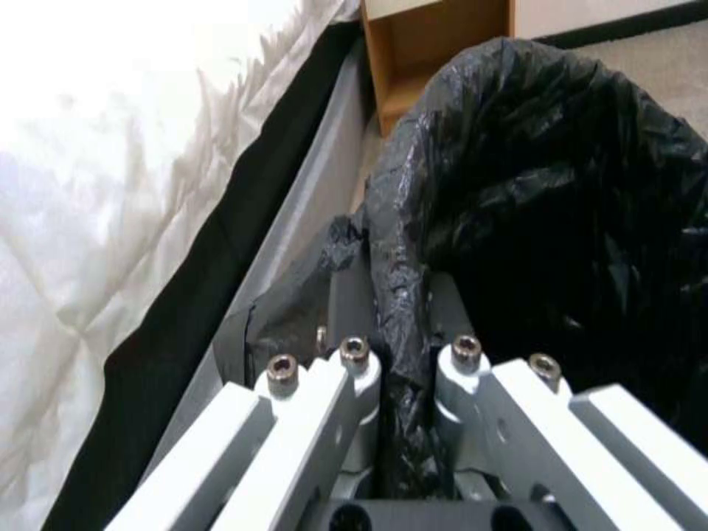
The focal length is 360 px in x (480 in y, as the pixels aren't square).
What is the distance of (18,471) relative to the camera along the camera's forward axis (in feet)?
0.862

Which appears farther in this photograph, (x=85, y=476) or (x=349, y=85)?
(x=349, y=85)

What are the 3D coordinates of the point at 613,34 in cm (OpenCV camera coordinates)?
(84.6, -56.2, 116.3)

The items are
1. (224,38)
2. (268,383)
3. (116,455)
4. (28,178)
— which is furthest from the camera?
(224,38)

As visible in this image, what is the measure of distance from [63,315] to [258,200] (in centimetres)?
38.6

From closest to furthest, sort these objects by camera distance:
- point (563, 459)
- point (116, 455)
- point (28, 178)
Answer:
point (563, 459)
point (28, 178)
point (116, 455)

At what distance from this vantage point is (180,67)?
0.417 metres

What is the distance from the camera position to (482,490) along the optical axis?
93mm

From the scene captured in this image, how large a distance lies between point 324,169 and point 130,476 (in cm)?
54.9

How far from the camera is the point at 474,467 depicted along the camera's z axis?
9.3cm

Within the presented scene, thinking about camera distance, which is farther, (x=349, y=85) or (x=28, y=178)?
(x=349, y=85)

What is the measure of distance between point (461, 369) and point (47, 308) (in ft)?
1.075

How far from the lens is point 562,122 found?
0.521ft

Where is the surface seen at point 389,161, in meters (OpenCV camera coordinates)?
(0.013, -0.027, 0.128)

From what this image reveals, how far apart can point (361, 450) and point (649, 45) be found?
144.8 centimetres

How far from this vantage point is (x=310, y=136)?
874mm

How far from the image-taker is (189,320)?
0.492 meters

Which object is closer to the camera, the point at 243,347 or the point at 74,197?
the point at 243,347

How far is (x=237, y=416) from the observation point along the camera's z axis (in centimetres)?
7.8

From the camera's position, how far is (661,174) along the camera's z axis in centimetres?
16.1

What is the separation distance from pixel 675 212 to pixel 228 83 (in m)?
0.491

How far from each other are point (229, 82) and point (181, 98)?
9.9 cm

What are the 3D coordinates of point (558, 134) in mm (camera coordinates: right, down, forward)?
(93, -44, 162)
